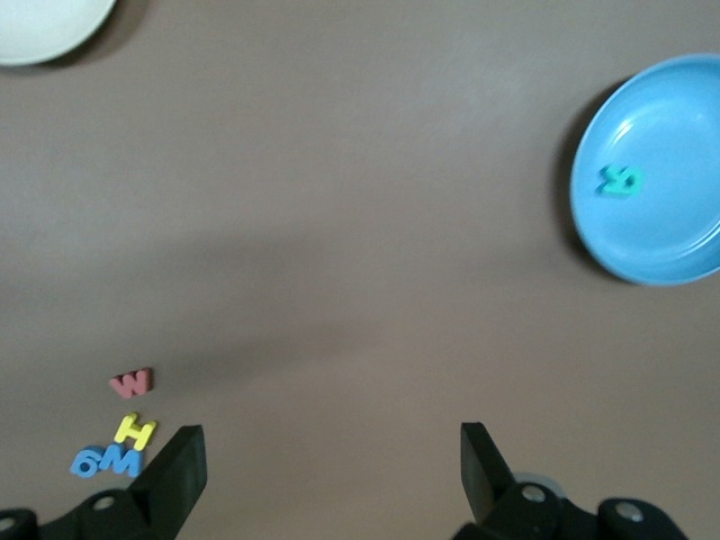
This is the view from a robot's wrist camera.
How far should the fingers shift up or down, in the wrist frame, to be in line with the blue plate located at 665,225?
(A) up by 7.5 cm (B) down by 7.5 cm
Answer: (A)
what sideways move puts the gripper in line with the blue plate located at 665,225?
(A) left by 30.1 cm (B) right by 30.1 cm
Answer: (B)
